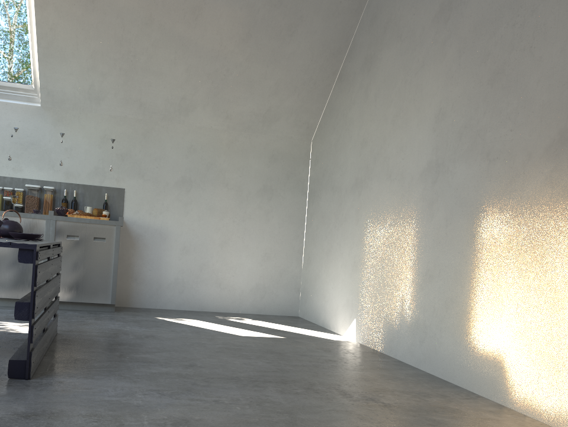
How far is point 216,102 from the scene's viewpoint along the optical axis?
21.2 ft

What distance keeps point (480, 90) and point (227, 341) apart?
2880mm

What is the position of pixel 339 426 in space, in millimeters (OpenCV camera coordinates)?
(274, 1090, 2633)

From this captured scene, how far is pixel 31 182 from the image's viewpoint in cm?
594

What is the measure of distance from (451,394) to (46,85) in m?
5.23

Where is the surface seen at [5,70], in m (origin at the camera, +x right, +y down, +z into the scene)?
(-3.22, -1.67, 5.82)

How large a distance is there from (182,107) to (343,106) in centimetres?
193

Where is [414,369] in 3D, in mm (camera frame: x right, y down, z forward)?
(1038, 1266, 4288)

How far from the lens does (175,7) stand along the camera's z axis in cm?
555

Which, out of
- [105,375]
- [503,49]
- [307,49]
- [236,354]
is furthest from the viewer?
[307,49]

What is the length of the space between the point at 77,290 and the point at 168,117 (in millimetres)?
2415

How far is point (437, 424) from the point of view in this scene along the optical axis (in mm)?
2862

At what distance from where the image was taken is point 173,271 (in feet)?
21.1

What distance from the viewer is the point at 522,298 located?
3400 mm

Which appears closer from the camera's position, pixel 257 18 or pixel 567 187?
pixel 567 187

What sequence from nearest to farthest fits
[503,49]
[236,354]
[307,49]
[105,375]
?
[105,375]
[503,49]
[236,354]
[307,49]

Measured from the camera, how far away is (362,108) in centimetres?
578

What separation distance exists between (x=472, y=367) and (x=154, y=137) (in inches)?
176

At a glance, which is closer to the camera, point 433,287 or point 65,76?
point 433,287

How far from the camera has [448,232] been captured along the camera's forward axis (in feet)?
13.7

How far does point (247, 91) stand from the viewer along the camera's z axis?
6.42 meters

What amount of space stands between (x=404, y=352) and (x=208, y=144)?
358cm

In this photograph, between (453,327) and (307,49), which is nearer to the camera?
(453,327)
